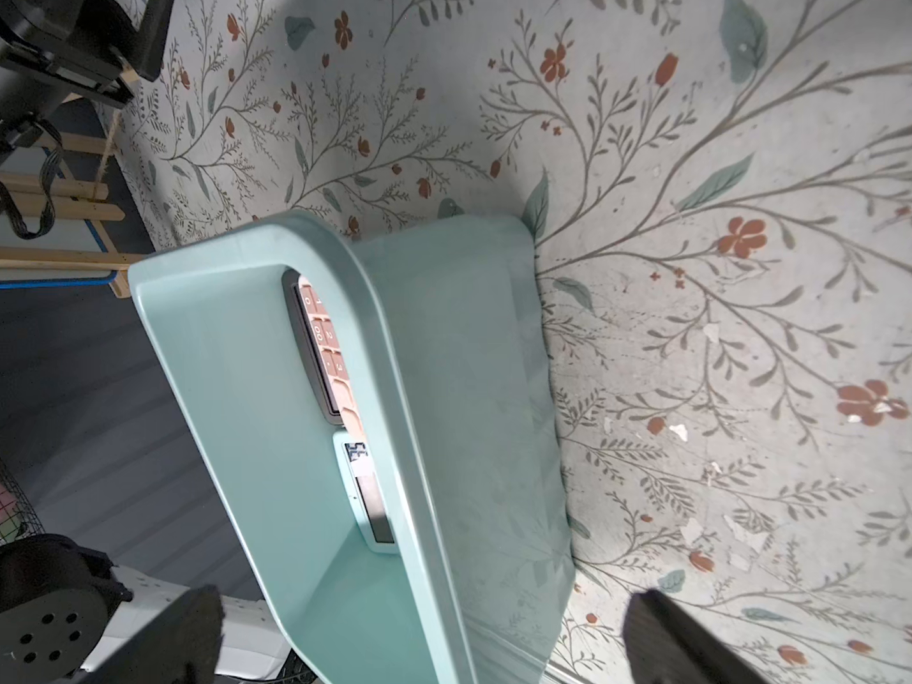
how far is the mint storage box at column 463, row 389 in front of gripper along the direction its pointing
Answer in m.
Answer:
Around 0.085 m
Give me the side offset to the mint storage box at column 463, row 389, measured from the fingertips. Answer in m.
Answer:
0.013 m to the right
